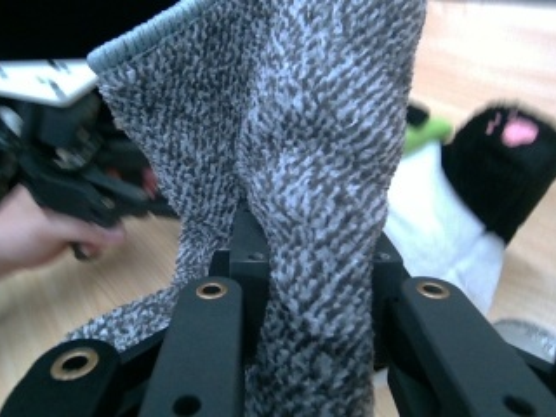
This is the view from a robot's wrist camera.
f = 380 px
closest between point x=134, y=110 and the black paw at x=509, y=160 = point x=134, y=110
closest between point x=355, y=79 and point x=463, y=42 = point x=355, y=79
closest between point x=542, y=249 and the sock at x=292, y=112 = sock at x=292, y=112
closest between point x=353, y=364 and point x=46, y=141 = point x=353, y=364
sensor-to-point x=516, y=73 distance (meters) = 0.321
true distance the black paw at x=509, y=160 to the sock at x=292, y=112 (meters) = 0.137
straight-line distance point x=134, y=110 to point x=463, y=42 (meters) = 0.372
